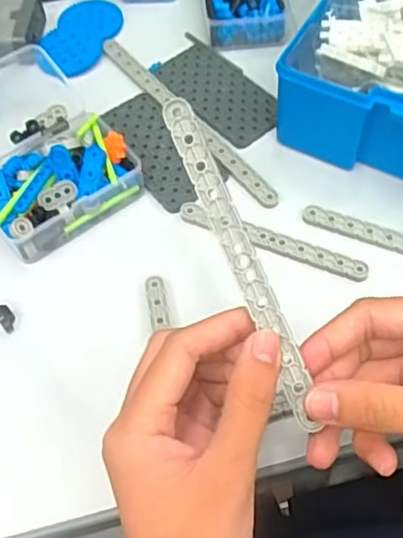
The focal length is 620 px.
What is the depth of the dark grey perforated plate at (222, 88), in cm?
45.2
